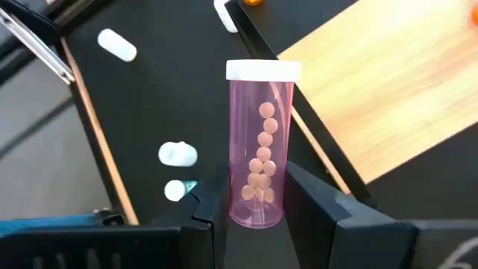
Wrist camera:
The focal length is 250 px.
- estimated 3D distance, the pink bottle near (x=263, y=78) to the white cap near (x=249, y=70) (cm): 0.5
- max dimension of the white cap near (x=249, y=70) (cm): 2.6
